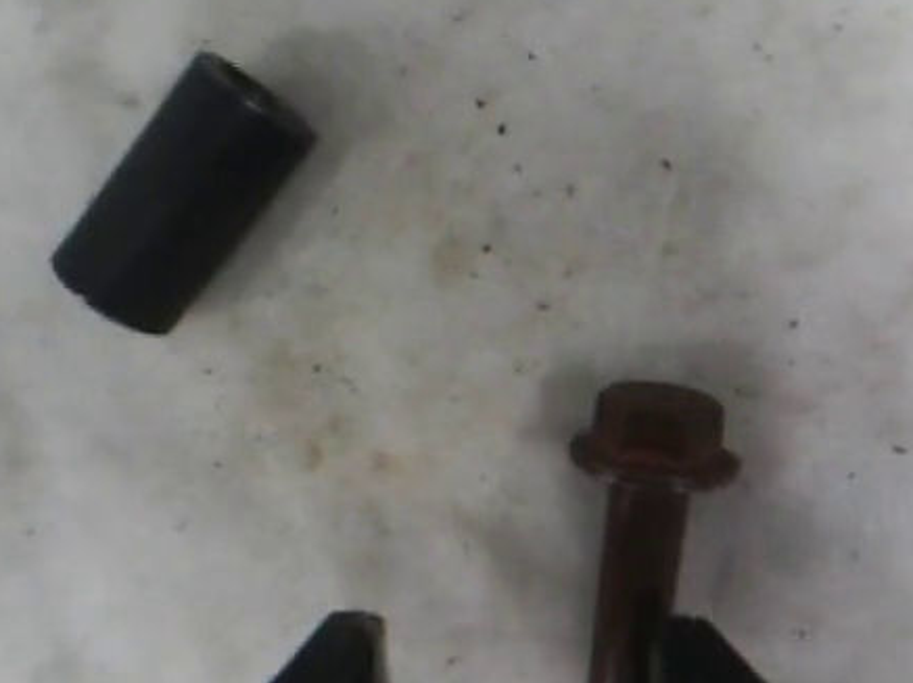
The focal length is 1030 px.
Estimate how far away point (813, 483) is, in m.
0.134
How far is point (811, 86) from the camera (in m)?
0.128
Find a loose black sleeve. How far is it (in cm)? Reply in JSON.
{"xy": [180, 193], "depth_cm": 13.0}
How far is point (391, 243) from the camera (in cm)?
14.3
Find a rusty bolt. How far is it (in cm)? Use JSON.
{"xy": [640, 625], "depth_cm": 12.8}
